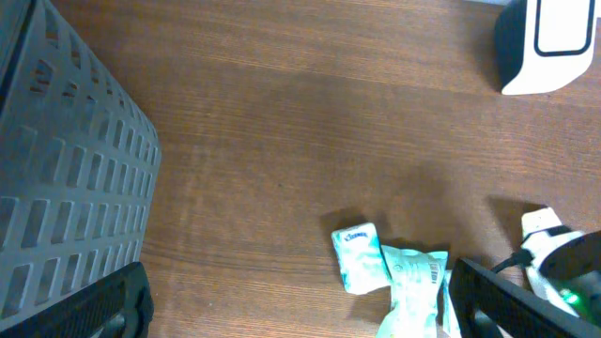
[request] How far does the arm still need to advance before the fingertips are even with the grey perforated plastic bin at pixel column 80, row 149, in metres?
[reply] 0.12
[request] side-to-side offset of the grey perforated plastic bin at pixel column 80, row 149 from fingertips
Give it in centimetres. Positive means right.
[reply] -15
